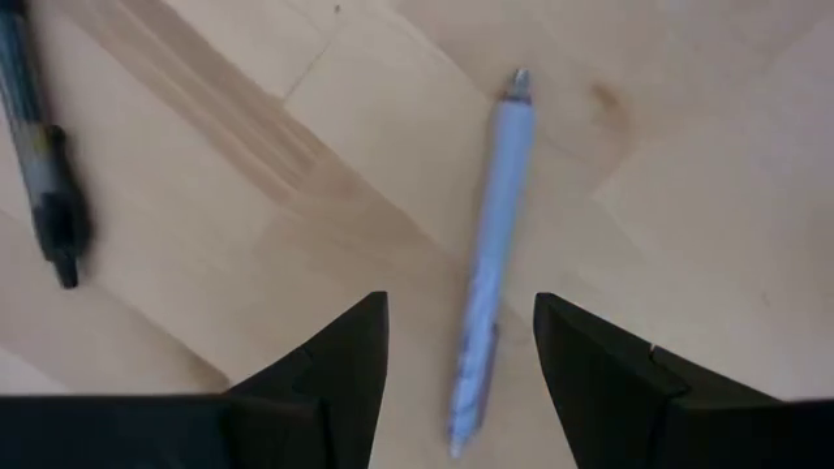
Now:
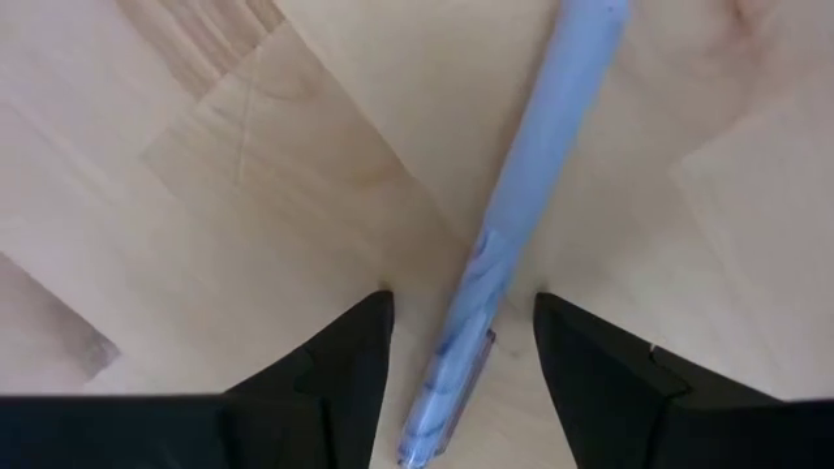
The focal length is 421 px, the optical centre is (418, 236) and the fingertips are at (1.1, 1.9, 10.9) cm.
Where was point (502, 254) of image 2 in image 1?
[492, 269]
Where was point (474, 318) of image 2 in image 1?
[480, 319]
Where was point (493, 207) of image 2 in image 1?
[480, 241]
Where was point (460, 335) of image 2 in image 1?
[473, 333]
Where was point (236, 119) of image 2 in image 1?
[307, 214]
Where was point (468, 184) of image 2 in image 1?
[461, 230]
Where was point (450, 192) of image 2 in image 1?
[450, 238]
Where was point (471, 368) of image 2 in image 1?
[486, 356]
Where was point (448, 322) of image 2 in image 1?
[464, 326]
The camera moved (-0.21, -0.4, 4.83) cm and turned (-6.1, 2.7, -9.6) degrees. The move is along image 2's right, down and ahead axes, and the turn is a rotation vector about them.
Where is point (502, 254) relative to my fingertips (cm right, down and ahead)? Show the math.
Match in image 1: (492, 269)
Lens distortion: small
Corrected for the turn = (492, 269) rotated by (6.1, -2.7, 9.6) degrees = (469, 234)
Disparity in x = 469 - 502 = -33 px
Pixels from centre = 469 - 418 = 51 px
Depth = (focal length * move right - pixels from centre * move ahead) / disparity = (421 * (-0.21) - 51 * 4.83) / (-33) = (-88.41 - 246.33) / (-33) = -334.74 / (-33) = 10.1 cm
Right of the camera = (x - centre x) * depth / focal length = (502 - 418) * 10.1 / 421 = 2.0 cm
Down from the camera = (y - centre y) * depth / focal length = (254 - 236) * 10.1 / 421 = 0.4 cm
From the fingertips = (right, down, depth) - fingertips = (2.0, 0.4, 10.1) - (1.1, 1.9, 10.9) = (0.9, -1.5, -0.8) cm
Would closing now pinch that exact spot? maybe
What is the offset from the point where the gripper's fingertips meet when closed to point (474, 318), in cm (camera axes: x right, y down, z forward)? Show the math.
Match in image 1: (480, 319)
Lens distortion: small
Corrected for the turn = (480, 319) rotated by (6.1, -2.7, 9.6) degrees = (448, 280)
Disparity in y = 280 - 318 = -38 px
Pixels from centre = 280 - 236 = 44 px
Depth = (focal length * move down - pixels from centre * move ahead) / disparity = (421 * (-0.4) - 44 * 4.83) / (-38) = (-168.4 - 212.52) / (-38) = -380.92 / (-38) = 10.0 cm
Right of the camera = (x - centre x) * depth / focal length = (474 - 418) * 10.0 / 421 = 1.3 cm
Down from the camera = (y - centre y) * depth / focal length = (318 - 236) * 10.0 / 421 = 1.9 cm
From the fingertips = (right, down, depth) - fingertips = (1.3, 1.9, 10.0) - (1.1, 1.9, 10.9) = (0.2, 0.0, -0.9) cm
Would closing now pinch that exact spot? yes
